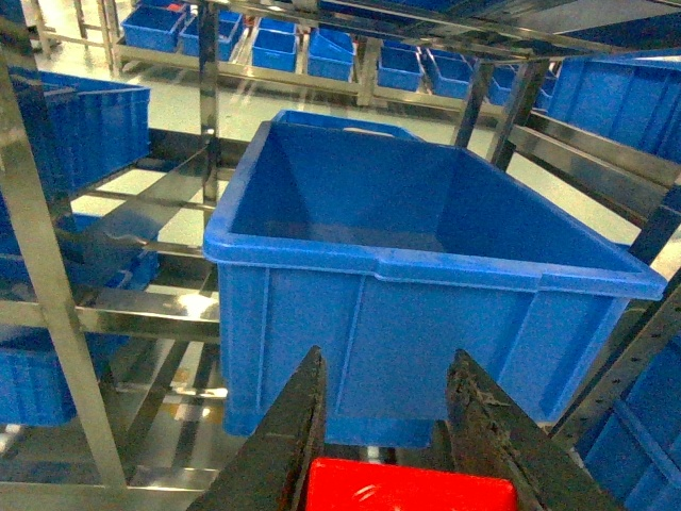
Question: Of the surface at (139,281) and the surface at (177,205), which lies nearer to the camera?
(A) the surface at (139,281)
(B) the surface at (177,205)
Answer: (B)

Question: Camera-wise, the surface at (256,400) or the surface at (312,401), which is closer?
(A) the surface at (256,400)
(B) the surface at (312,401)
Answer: (B)

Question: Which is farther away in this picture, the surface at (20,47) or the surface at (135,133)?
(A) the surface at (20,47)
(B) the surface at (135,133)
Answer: (B)

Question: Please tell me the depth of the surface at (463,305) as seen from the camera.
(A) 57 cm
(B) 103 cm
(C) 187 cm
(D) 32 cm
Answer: (D)

